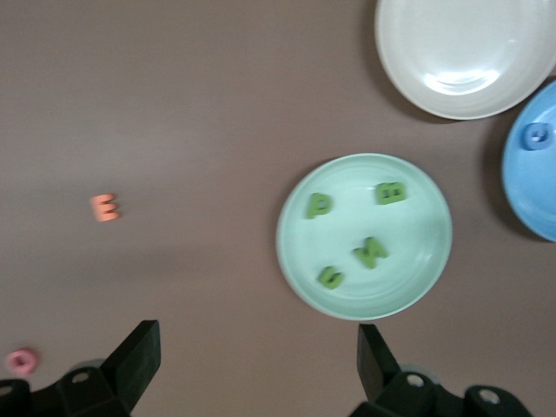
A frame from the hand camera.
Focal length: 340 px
Prompt: Which object, the point at (470, 78) or the point at (161, 380), has more distance to the camera?
Response: point at (161, 380)

Prompt: Quick one: depth of the point at (445, 66)? (in centimetres)
Response: 37.5

Prompt: In the actual world, the point at (184, 382) is how far from the green plate at (417, 239)? (in centimetres)
If it isn't there, say n/a.
Response: 35.9

